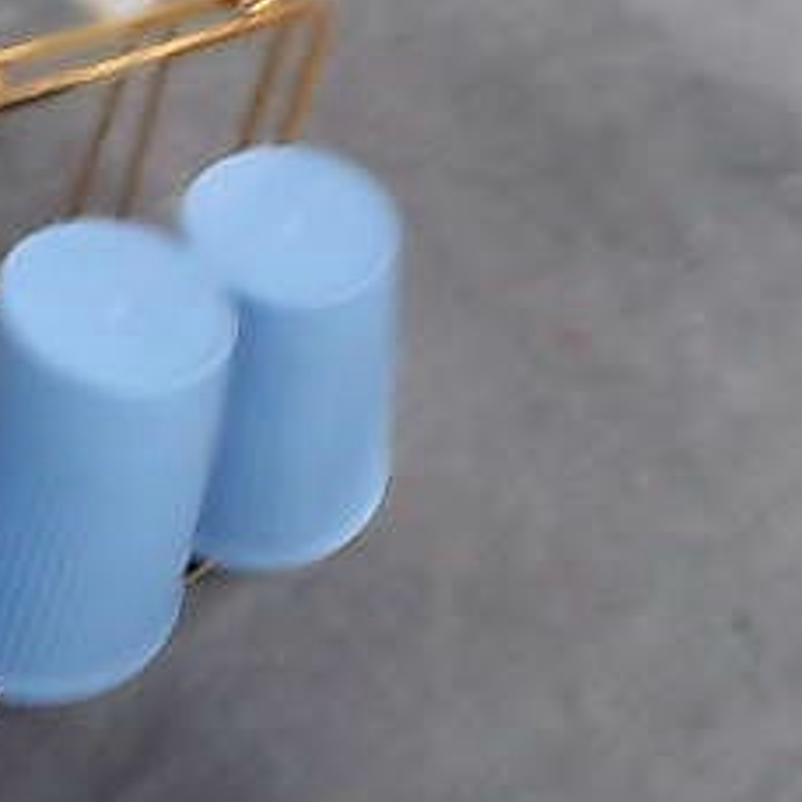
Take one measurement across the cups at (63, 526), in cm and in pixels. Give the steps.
Real span ≈ 12.9 cm
Opposite edges: (34, 702), (114, 222)
Apparent span = √((114 − 34)² + (702 − 222)²) = 487 px
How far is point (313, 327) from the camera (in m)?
0.410
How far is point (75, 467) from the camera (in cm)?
36.4
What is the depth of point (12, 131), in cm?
62.2
